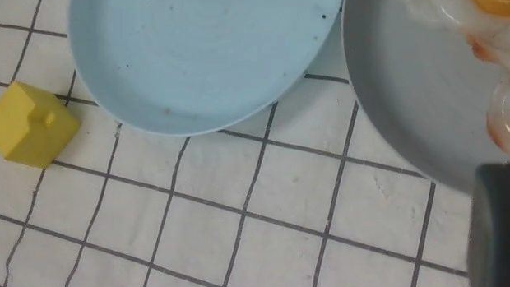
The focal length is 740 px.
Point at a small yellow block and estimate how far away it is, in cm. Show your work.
Location: (30, 126)
Edge pixels: (4, 157), (53, 95)
Size in pixels = √((53 − 4)² + (157 − 95)²) = 79 px
Physical size ≈ 4.7 cm
Depth = focal length × physical size ÷ size in pixels = 740 × 4.7 ÷ 79 = 44.0 cm
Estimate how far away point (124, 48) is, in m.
0.47
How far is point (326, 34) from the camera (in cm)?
39.1
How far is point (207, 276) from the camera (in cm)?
39.5
